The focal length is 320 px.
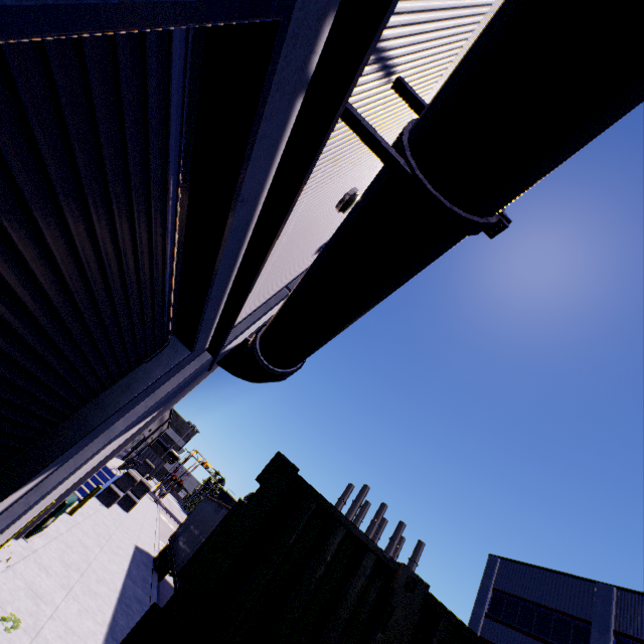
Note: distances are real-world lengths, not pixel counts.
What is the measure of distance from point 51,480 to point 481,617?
31.1 metres

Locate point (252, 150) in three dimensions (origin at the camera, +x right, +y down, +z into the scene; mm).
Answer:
(-452, -1109, 2082)

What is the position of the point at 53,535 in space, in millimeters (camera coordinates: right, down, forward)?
(-7710, 6148, 9258)

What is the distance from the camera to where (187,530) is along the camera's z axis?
51.9 feet

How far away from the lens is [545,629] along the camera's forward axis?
20531 mm

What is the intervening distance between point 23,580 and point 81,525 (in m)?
6.51

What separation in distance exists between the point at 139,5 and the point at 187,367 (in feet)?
19.9

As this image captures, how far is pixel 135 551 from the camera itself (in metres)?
15.0

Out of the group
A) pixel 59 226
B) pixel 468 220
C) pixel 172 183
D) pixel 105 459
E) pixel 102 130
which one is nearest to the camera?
pixel 102 130

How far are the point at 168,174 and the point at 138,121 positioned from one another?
506mm

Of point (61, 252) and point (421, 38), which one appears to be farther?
point (421, 38)

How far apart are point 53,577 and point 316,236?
9.79 meters

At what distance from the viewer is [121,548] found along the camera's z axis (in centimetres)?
1359

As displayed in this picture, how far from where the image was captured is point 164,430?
3812cm

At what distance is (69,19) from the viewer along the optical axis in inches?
35.2

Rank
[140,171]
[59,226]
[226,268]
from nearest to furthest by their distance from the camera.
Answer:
[59,226] < [140,171] < [226,268]

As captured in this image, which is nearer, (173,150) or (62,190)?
(62,190)

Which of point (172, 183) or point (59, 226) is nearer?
point (59, 226)

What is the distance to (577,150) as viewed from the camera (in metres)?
2.11

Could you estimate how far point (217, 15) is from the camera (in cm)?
121

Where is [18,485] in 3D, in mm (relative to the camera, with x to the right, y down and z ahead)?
(-3783, 2039, 4016)

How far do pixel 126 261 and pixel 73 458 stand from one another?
439cm

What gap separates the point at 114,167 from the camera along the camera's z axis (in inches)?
71.6
